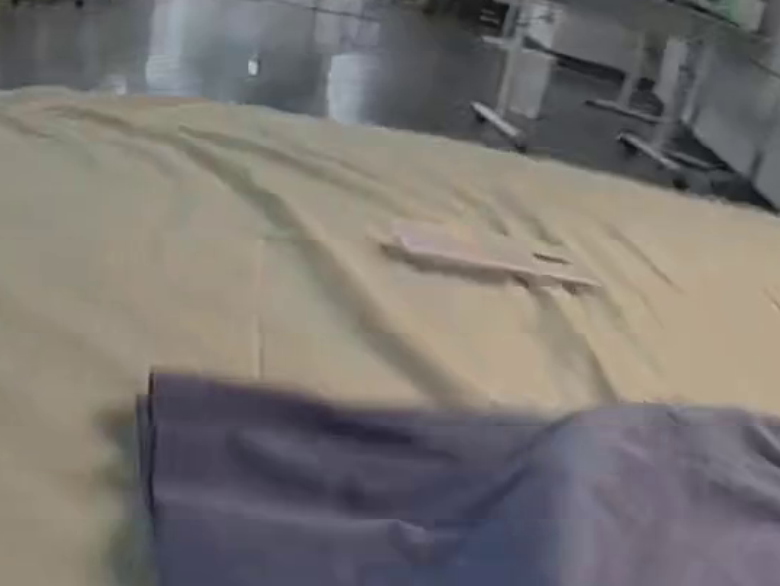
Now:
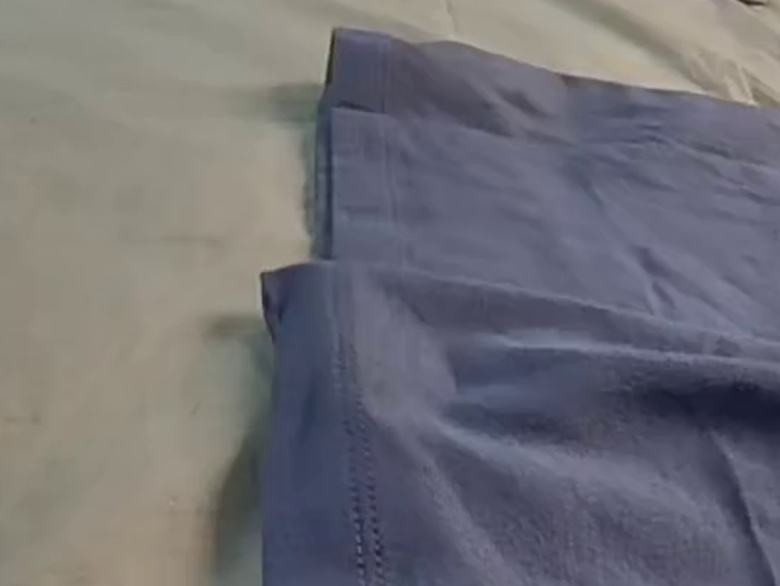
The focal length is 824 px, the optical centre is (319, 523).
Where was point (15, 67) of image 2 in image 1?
out of view
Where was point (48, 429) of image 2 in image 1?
out of view
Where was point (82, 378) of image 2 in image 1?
out of view
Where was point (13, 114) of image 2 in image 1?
out of view
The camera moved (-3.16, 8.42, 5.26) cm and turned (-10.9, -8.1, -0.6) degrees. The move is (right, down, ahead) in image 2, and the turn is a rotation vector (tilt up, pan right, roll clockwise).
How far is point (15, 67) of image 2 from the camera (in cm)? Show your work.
In image 1: out of view, so can't triangulate
Depth by eye ~ 26.7 cm
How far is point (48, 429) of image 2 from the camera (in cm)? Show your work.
In image 1: out of view, so can't triangulate
Depth by eye ~ 15.4 cm
